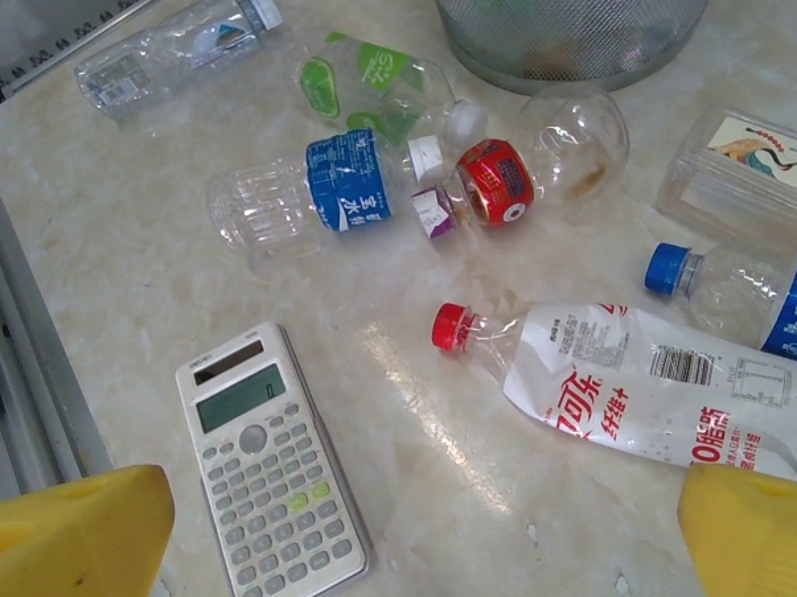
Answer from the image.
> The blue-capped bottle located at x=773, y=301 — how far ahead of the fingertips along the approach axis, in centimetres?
Approx. 17.1 cm
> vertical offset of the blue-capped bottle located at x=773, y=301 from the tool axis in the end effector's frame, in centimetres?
Down by 4.8 cm
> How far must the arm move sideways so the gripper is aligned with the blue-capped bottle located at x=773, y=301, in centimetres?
Right by 18.3 cm
